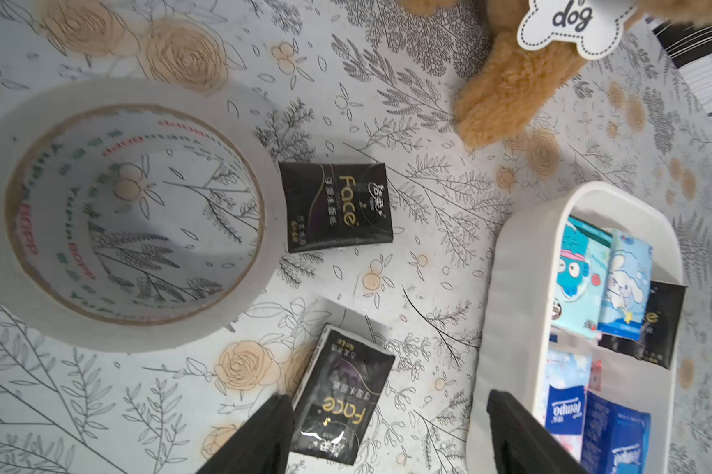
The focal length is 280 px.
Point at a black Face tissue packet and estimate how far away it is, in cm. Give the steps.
Position in the image: (653, 349)
Endpoints: (633, 356), (658, 282)
Size in pixels = √((658 − 633)² + (356 − 282)²) = 78 px
True size ≈ 6.1 cm
Depth = focal length × true size ÷ size in pixels = 280 × 6.1 ÷ 78 = 21.9 cm
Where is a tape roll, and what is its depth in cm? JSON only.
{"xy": [135, 241], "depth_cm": 14.0}
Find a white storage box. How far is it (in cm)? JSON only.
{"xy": [636, 382], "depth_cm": 24.2}
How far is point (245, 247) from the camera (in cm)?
16.1
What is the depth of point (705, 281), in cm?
40.4
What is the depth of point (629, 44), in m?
0.33
